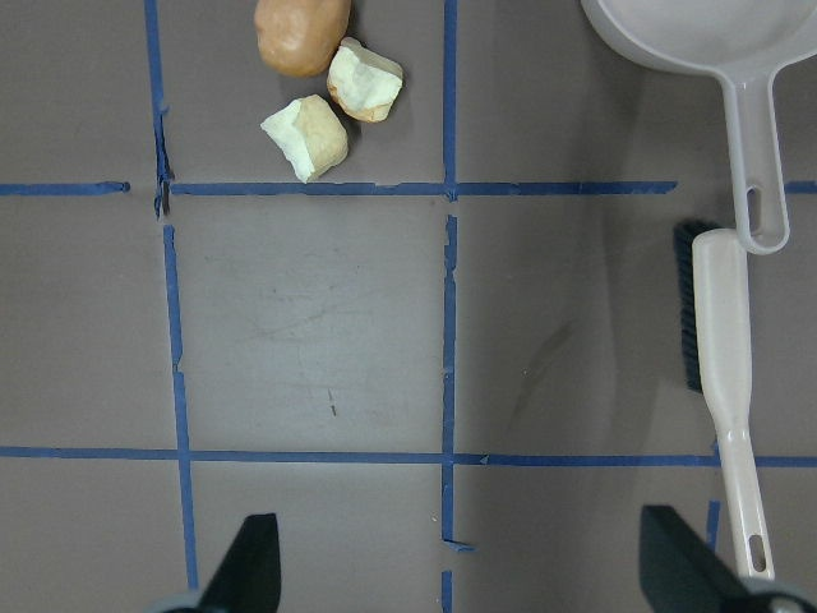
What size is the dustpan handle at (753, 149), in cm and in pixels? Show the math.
Real size ≈ 12.2 cm
Edges: (747, 78), (764, 254)
Size in the image = √((764 - 747)² + (254 - 78)²) = 177 px
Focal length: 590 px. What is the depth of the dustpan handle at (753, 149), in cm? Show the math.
Distance from the camera = focal length · real size / size in the image = 590 · 12.2 / 177 = 40.7 cm
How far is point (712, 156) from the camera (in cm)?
47.8
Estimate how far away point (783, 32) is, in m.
0.457
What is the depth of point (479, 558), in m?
0.550
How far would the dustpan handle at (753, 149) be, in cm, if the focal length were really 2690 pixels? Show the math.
Distance from the camera = focal length · real size / size in the image = 2690 · 12.2 / 177 = 185.4 cm
